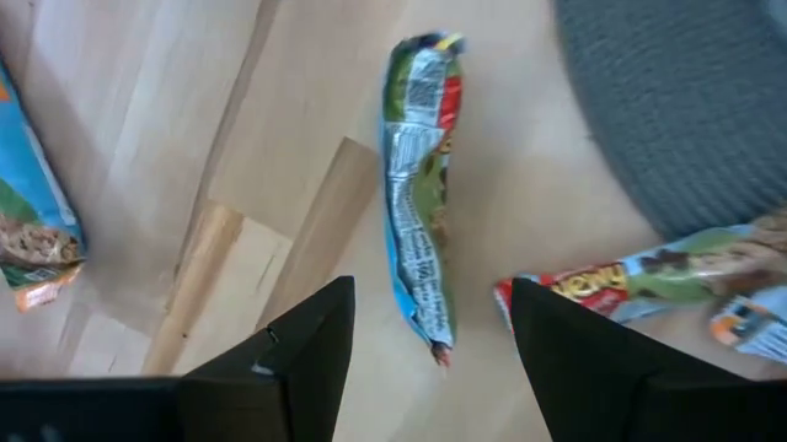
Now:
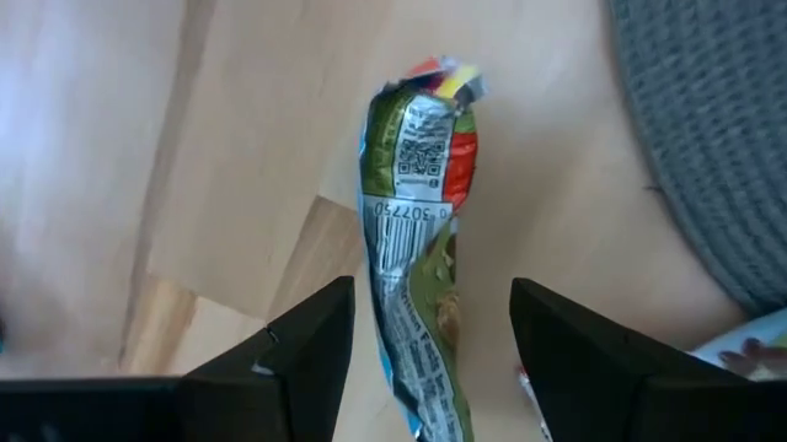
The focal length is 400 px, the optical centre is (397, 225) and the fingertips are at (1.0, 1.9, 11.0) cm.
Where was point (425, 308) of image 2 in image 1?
[422, 214]
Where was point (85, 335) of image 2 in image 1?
[150, 251]
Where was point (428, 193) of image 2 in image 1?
[427, 119]
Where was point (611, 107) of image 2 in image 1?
[559, 76]
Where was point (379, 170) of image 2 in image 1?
[394, 101]
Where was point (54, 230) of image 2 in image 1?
[140, 159]
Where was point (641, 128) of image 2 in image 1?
[580, 91]
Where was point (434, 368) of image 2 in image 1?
[427, 254]
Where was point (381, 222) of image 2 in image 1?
[394, 139]
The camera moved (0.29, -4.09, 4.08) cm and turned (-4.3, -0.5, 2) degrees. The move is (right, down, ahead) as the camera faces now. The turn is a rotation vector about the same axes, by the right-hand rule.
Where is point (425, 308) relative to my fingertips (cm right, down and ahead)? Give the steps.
Match in image 1: (422, 214)
Lens distortion: small
Without the rotation = (422, 214) rotated by (4.3, 0.5, -2) degrees = (425, 183)
Shift in y = 183 - 308 = -125 px
Pixels from centre = 183 - 225 = -42 px
Depth = (focal length * move down - pixels from centre * move ahead) / shift = (400 * (-4.09) - (-42) * 4.08) / (-125) = (-1636 - (-171.36)) / (-125) = -1464.64 / (-125) = 11.7 cm
Right of the camera = (x - centre x) * depth / focal length = (425 - 397) * 11.7 / 400 = 0.8 cm
Down from the camera = (y - centre y) * depth / focal length = (308 - 225) * 11.7 / 400 = 2.4 cm
Offset = (right, down, depth) - fingertips = (0.8, 2.4, 11.7) - (1.0, 1.9, 11.0) = (-0.2, 0.5, 0.7) cm
If I closed now, would that point be between the fingertips? maybe
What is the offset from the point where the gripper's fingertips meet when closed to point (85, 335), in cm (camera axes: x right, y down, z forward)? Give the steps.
Match in image 1: (150, 251)
Lens distortion: small
Without the rotation = (150, 251) rotated by (4.3, 0.5, -2) degrees = (156, 229)
Shift in y = 229 - 335 = -106 px
Pixels from centre = 229 - 225 = 4 px
Depth = (focal length * move down - pixels from centre * move ahead) / shift = (400 * (-4.09) - 4 * 4.08) / (-106) = (-1636 - 16.32) / (-106) = -1652.32 / (-106) = 15.6 cm
Right of the camera ~ -12.3 cm
Down from the camera ~ 4.4 cm
Offset = (right, down, depth) - fingertips = (-12.3, 4.4, 15.6) - (1.0, 1.9, 11.0) = (-13.3, 2.5, 4.6) cm
If I closed now, would that point be between the fingertips? no
